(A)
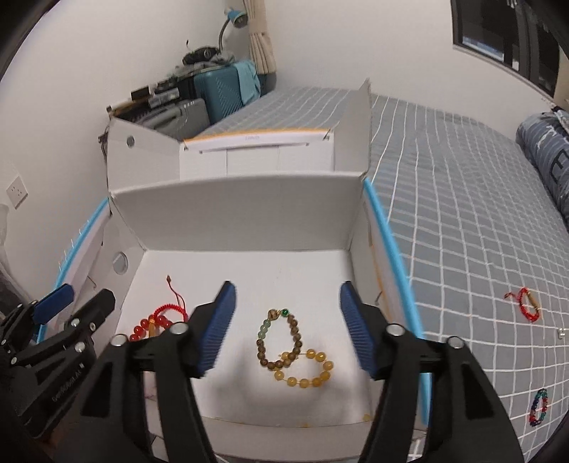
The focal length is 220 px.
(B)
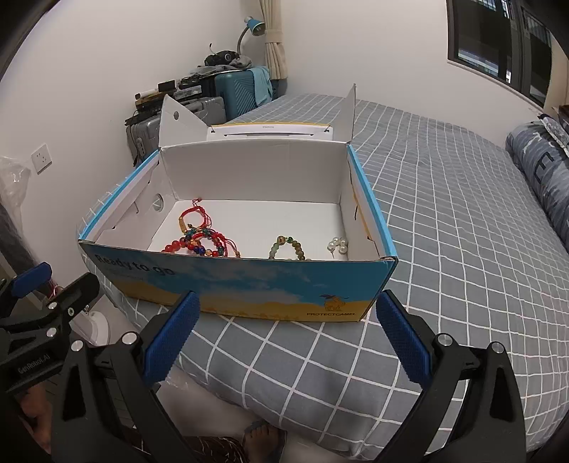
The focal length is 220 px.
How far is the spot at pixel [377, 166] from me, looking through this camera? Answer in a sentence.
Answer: Seen from the camera, the spot at pixel [377, 166] lies at a depth of 22 in.
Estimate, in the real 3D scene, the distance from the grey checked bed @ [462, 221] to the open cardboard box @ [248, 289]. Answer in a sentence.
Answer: Going straight from the grey checked bed @ [462, 221] to the open cardboard box @ [248, 289] covers 18 in.
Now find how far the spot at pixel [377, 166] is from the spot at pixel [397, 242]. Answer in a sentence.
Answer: As the crow flies, the spot at pixel [397, 242] to the spot at pixel [377, 166] is 12 in.
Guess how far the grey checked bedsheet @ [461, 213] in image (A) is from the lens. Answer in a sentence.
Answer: In camera coordinates, the grey checked bedsheet @ [461, 213] in image (A) has a depth of 14 in.
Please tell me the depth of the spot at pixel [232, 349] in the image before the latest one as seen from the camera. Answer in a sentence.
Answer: In camera coordinates, the spot at pixel [232, 349] in the image before the latest one has a depth of 8 in.
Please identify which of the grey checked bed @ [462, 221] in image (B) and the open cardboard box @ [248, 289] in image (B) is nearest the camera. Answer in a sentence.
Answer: Of the grey checked bed @ [462, 221] in image (B) and the open cardboard box @ [248, 289] in image (B), the lower depth value goes to the open cardboard box.
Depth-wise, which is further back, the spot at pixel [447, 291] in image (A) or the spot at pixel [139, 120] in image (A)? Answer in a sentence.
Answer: Of the pair the spot at pixel [447, 291] in image (A) and the spot at pixel [139, 120] in image (A), the one farther out is the spot at pixel [139, 120] in image (A).
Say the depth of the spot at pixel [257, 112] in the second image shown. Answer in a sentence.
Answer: The spot at pixel [257, 112] in the second image shown lies at roughly 38 in from the camera.
